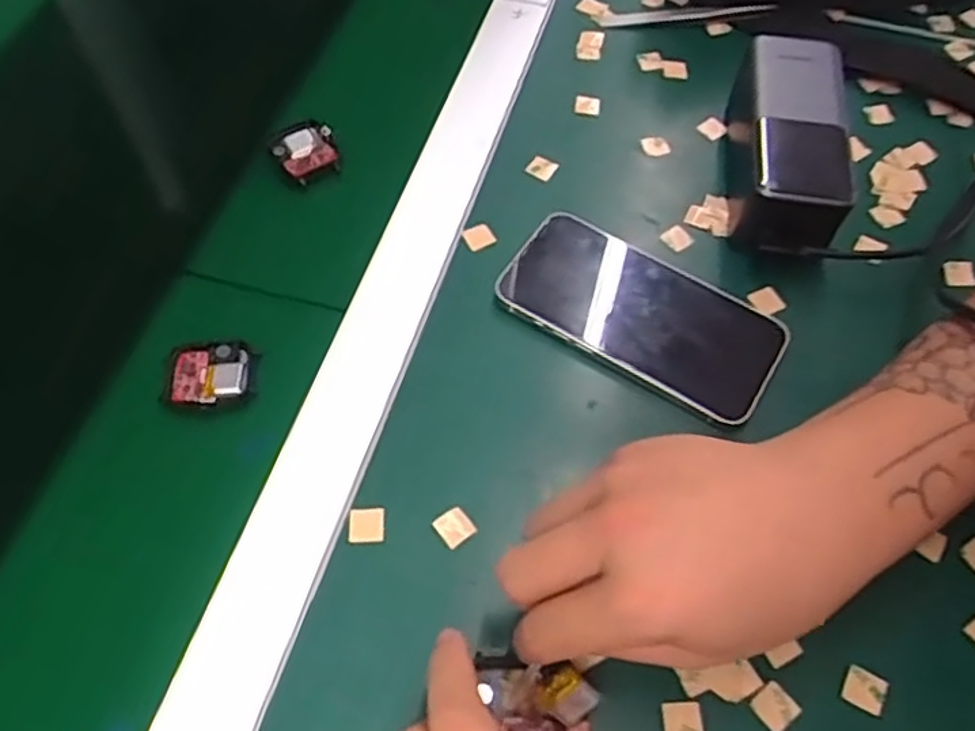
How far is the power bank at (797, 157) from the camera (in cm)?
45.3
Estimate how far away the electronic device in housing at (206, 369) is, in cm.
39.4
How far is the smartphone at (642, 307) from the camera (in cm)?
41.6
